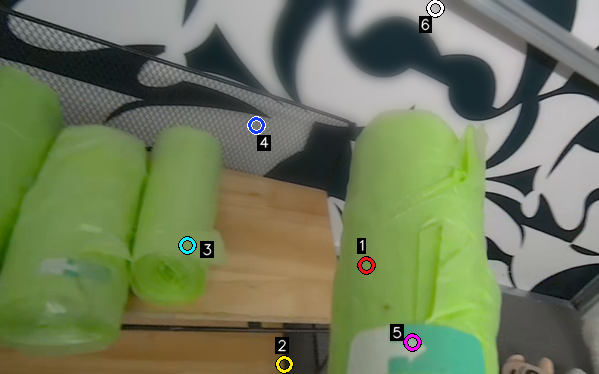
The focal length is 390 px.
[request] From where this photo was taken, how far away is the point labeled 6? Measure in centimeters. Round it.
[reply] 43 centimetres.
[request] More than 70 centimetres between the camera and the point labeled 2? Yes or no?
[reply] No.
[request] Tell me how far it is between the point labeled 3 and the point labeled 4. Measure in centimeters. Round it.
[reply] 28 centimetres.
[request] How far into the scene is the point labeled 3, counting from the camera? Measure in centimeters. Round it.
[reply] 27 centimetres.
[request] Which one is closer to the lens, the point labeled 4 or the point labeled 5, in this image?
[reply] The point labeled 5.
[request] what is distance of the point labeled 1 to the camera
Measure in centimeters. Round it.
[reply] 9 centimetres.
